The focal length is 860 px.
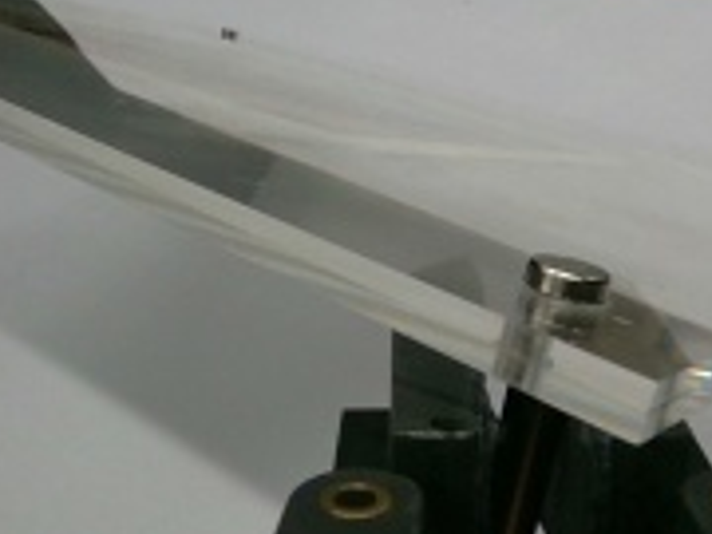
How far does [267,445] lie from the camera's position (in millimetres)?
239

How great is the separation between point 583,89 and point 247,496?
0.220 metres

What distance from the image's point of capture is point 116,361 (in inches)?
10.88

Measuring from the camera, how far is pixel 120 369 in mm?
274

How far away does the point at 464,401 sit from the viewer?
0.266 ft

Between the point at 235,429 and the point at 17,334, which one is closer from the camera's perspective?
the point at 235,429

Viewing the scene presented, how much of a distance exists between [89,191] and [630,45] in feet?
0.779

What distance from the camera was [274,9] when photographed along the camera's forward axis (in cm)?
46.6

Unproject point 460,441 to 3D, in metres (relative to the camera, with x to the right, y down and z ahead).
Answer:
(0.010, 0.016, 0.077)

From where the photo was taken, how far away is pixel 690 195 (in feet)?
0.944

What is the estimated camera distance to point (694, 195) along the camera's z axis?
0.287 metres

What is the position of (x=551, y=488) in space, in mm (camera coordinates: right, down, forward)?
(20, 22, 83)

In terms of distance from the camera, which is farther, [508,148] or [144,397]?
[508,148]

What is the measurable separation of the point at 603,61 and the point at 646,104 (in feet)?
0.130

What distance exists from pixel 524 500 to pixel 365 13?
388 mm

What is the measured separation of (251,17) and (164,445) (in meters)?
0.282

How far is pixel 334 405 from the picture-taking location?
0.245m

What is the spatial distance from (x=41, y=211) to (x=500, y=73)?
197 millimetres

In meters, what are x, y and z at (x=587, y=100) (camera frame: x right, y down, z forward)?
(0.094, -0.067, 0.344)

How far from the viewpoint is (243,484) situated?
23.0 centimetres

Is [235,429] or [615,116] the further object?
[615,116]
